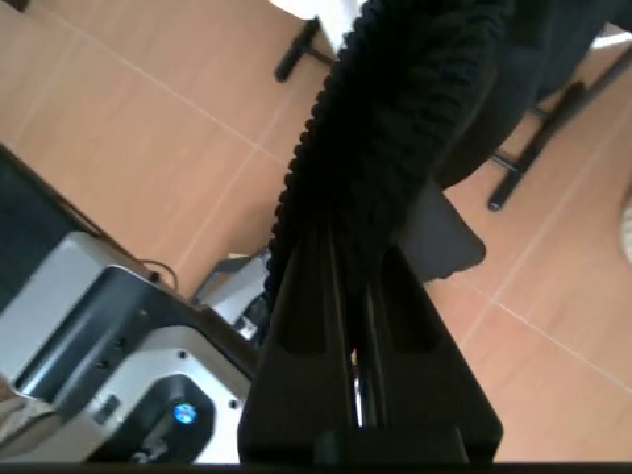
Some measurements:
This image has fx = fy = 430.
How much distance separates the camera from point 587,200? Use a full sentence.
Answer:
Point 587,200 sits 112.9 centimetres from the camera.
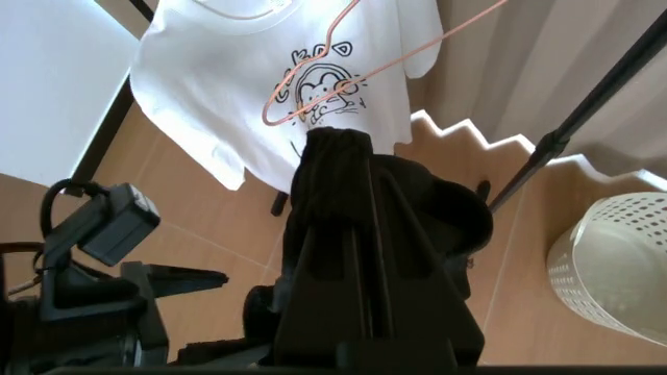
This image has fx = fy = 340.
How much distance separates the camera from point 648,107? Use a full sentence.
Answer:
Point 648,107 sits 86.8 centimetres from the camera.
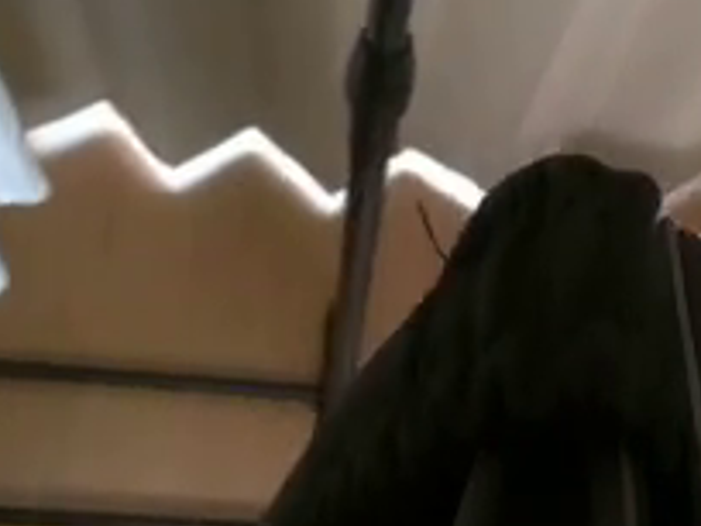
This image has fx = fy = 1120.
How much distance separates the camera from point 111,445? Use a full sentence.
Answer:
Point 111,445 sits 128.8 centimetres from the camera.
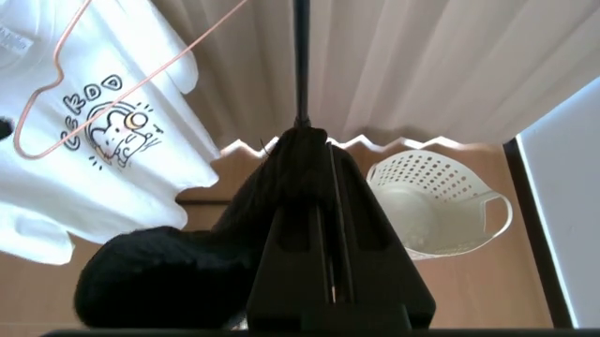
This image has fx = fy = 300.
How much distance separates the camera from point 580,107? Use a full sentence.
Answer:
Point 580,107 sits 106.1 centimetres from the camera.
